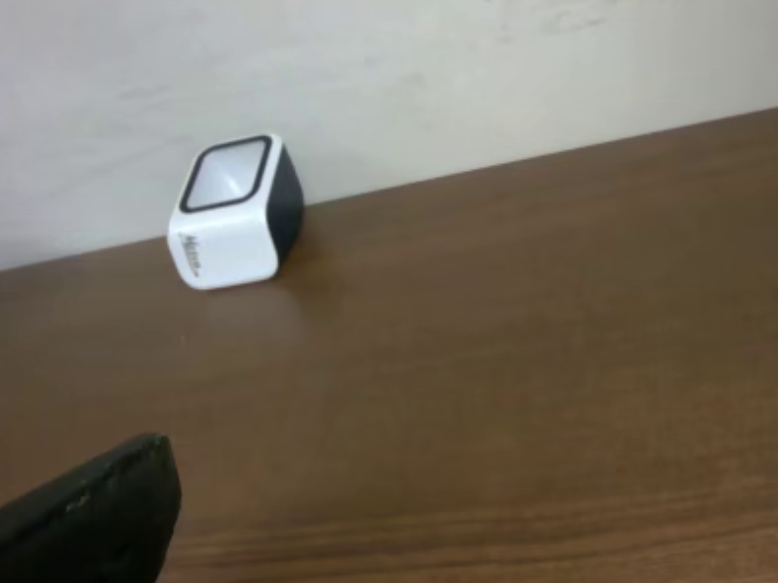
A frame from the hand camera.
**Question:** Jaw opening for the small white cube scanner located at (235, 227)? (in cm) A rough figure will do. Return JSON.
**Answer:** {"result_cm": 12}

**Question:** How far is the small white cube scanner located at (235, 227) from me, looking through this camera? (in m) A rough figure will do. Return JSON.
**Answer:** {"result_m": 0.51}

